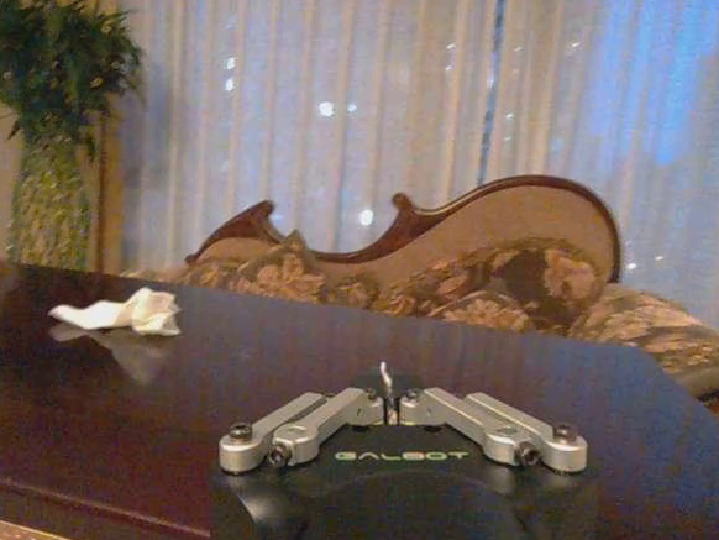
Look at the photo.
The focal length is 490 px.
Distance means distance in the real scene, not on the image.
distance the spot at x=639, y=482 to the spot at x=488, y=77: 2373 millimeters.
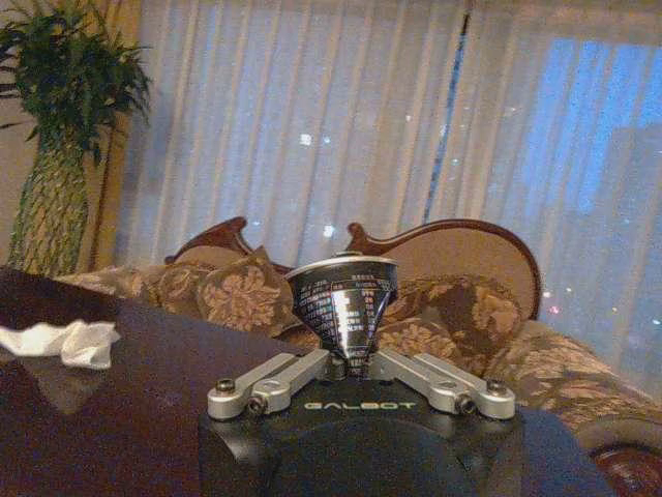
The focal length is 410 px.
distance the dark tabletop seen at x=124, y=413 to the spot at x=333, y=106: 2366 millimeters.
